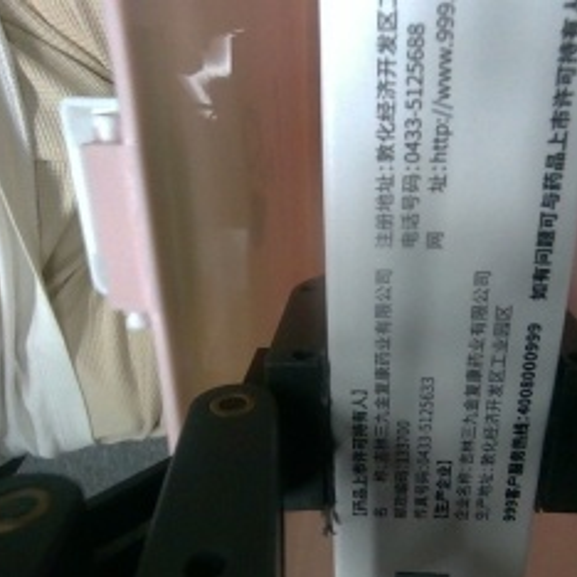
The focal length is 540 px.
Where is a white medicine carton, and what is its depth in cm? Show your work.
Position in the image: (447, 247)
Edge pixels: (326, 295), (565, 295)
Apparent size = 565 - 326 = 239 px
Physical size: about 3.0 cm
Distance = focal length * physical size / apparent size = 540 * 3.0 / 239 = 6.8 cm
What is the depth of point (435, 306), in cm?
6.7
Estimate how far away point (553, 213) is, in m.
0.063
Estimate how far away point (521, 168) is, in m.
0.061
